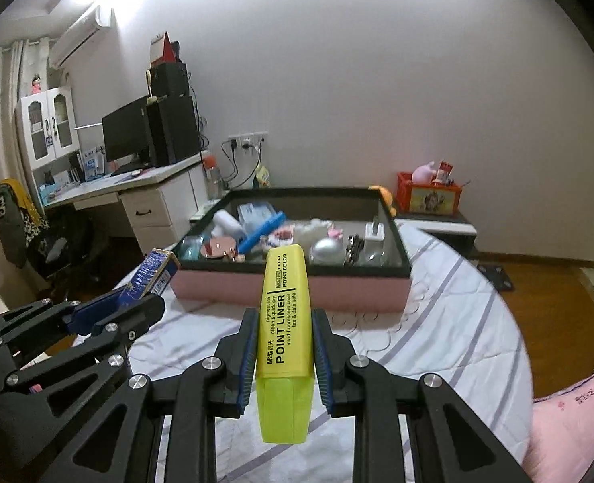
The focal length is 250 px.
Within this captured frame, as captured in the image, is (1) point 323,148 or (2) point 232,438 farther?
(1) point 323,148

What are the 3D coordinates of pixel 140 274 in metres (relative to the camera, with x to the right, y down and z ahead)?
(-0.098, 0.020, 0.133)

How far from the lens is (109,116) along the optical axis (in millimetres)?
1172

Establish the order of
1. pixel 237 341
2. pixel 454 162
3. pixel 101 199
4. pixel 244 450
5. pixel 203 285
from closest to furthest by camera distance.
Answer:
pixel 237 341
pixel 244 450
pixel 203 285
pixel 101 199
pixel 454 162

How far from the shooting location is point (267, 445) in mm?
133

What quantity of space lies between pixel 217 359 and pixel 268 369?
2.4 cm

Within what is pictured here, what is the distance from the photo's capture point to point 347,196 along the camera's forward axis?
1.382 ft

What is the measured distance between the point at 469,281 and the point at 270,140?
126.5 centimetres

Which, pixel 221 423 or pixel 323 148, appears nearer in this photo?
pixel 221 423

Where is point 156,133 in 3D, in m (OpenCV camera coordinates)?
(-0.703, -0.563, 1.025)

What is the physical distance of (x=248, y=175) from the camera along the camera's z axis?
4.645 ft

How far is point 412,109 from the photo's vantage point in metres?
1.08

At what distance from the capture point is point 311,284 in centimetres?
24.1

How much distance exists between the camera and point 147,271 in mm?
135

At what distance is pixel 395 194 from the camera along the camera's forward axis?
133.4cm

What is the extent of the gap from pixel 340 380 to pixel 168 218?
115.7 cm

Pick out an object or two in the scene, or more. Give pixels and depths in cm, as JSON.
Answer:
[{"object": "pink tray", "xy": [234, 287], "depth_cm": 25.9}, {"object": "yellow highlighter", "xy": [286, 325], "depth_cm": 10.3}]

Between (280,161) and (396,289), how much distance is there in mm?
1255
